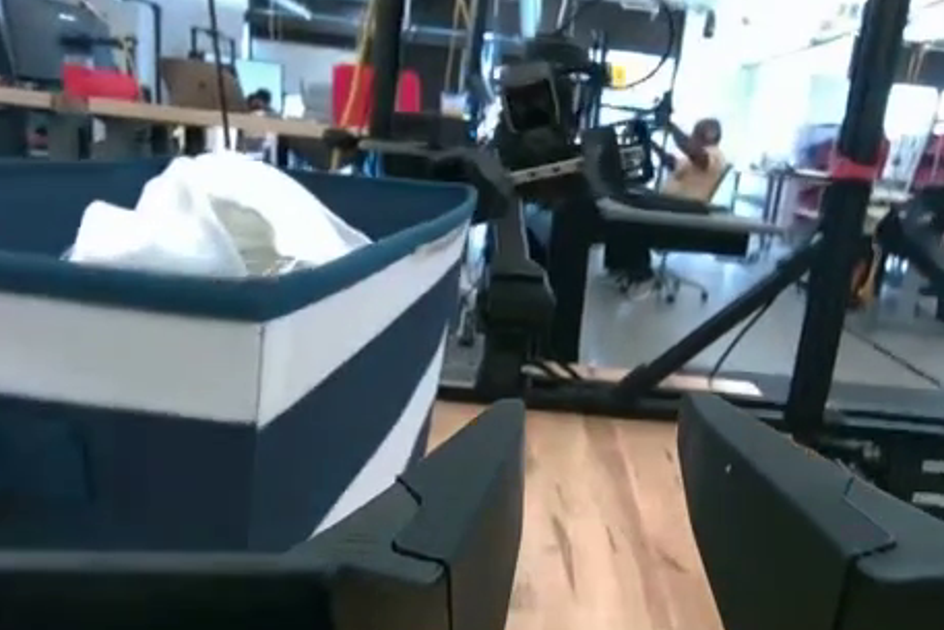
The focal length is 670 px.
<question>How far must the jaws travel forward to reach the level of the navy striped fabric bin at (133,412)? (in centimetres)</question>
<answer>6.5</answer>
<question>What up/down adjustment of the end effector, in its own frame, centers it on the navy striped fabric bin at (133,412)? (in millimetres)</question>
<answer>34 down</answer>
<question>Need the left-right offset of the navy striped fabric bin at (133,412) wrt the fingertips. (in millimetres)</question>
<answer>124 left</answer>
